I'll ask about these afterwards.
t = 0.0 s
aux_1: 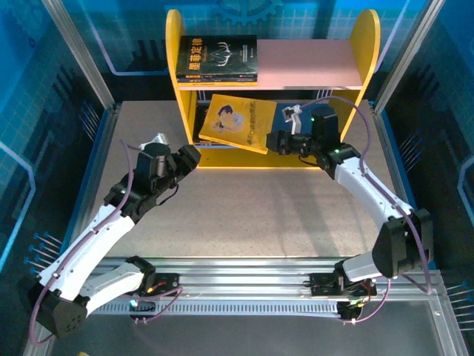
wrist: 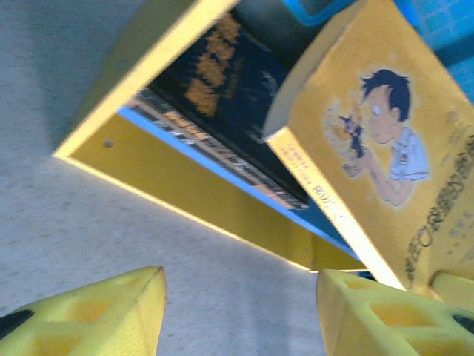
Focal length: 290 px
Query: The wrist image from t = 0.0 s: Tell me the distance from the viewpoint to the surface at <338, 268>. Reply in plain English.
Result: The z-distance from the camera to the surface at <338, 268> is 55.7 cm.
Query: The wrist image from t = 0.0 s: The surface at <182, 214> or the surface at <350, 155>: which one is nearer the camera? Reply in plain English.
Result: Of the surface at <182, 214> and the surface at <350, 155>, the lower depth value goes to the surface at <350, 155>.
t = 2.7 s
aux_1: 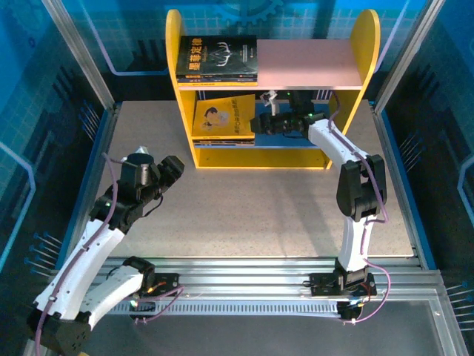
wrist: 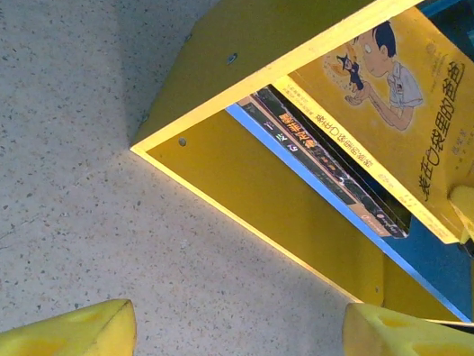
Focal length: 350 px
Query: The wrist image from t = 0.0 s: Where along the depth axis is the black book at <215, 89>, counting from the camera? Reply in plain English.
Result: The estimated depth of the black book at <215, 89> from the camera is 24.9 cm.
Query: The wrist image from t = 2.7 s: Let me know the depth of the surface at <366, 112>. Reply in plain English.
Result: In camera coordinates, the surface at <366, 112> has a depth of 25.9 cm.
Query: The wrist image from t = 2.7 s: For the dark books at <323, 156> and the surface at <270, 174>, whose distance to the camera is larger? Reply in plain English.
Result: Comparing how far the dark books at <323, 156> and the surface at <270, 174> are from the camera, the farther is the surface at <270, 174>.
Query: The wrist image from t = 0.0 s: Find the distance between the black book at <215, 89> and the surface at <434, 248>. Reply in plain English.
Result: The real-world distance between the black book at <215, 89> and the surface at <434, 248> is approximately 21.4 cm.
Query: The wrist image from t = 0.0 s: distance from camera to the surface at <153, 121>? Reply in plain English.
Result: The surface at <153, 121> lies at roughly 22.7 cm from the camera.
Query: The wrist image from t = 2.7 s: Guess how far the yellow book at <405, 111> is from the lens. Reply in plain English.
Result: The depth of the yellow book at <405, 111> is 28.1 cm.
